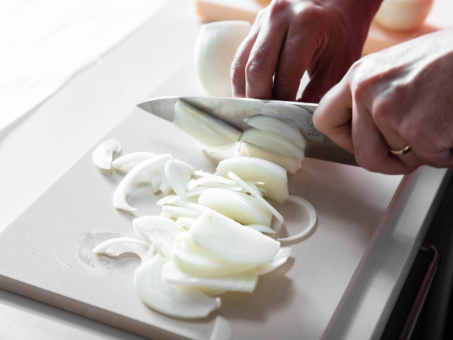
Operator: How big is the onion slice at (211, 282) along its longest side? Reply in plain English.
Robot: Somewhere around 7 cm.
